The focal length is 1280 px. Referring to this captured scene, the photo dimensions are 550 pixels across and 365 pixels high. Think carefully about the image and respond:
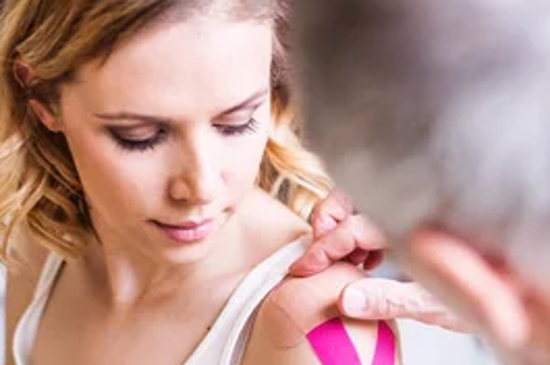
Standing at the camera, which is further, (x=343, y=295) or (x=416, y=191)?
(x=343, y=295)

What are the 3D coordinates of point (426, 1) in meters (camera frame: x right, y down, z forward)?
(0.07, -0.08, 0.60)

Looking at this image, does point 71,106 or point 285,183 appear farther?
point 285,183

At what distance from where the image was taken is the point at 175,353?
114 cm

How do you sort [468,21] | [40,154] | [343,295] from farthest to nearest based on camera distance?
[40,154] > [343,295] > [468,21]

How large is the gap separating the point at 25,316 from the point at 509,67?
0.82 meters

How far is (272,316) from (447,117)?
463 mm

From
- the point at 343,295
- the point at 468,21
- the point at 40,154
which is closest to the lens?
the point at 468,21

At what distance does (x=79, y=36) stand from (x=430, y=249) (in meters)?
0.47

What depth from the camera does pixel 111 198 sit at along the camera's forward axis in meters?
1.11

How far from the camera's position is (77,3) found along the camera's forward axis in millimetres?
1033

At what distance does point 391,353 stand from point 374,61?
1.50ft

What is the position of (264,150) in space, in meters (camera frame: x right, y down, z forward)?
(-0.01, -0.03, 1.15)

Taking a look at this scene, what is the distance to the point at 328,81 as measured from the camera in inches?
25.3

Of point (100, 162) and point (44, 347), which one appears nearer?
point (100, 162)

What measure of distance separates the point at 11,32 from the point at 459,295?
0.60 m

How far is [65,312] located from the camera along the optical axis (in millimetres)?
1291

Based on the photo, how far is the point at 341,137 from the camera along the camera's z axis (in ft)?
2.15

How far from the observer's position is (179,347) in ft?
3.75

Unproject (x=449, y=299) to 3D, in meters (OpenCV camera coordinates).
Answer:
(0.09, 0.06, 0.68)

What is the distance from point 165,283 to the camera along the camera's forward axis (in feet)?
3.96

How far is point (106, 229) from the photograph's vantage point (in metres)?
1.25

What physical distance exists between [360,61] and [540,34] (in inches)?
3.5
